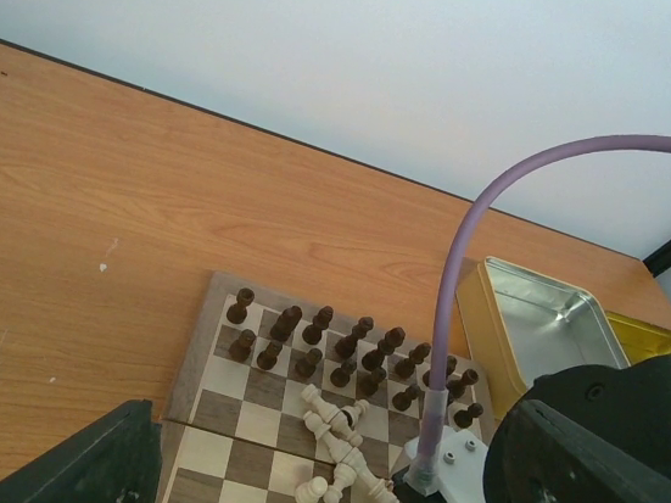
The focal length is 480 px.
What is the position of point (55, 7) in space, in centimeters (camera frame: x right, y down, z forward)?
(-32.6, -28.3, 54.6)

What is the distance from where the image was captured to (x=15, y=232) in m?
0.389

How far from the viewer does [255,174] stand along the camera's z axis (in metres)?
0.575

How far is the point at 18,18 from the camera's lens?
0.553m

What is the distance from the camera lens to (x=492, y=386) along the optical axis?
0.479 m

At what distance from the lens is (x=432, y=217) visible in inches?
26.95

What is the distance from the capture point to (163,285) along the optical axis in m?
0.416

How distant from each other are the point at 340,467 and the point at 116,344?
0.634ft

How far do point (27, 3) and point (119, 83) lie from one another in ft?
0.406

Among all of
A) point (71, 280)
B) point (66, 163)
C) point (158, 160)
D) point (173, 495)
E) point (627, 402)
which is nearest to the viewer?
point (627, 402)

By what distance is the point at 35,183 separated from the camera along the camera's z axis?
1.411 ft

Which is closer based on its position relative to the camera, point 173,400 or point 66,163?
point 173,400

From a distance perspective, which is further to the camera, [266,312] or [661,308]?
[661,308]

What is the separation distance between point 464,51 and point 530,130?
174mm

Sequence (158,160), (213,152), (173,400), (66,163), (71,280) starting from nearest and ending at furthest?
1. (173,400)
2. (71,280)
3. (66,163)
4. (158,160)
5. (213,152)

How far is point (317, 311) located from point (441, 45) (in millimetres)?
388

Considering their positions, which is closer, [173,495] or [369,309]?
[173,495]

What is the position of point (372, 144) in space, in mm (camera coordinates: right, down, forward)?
(54, -159, 712)

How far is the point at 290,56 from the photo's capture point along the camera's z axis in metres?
0.607

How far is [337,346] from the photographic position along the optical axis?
41.9 centimetres

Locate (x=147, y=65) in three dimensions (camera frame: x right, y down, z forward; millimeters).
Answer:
(-239, -237, 602)

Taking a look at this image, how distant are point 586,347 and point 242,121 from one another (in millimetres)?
550

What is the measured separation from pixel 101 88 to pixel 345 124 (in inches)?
12.49
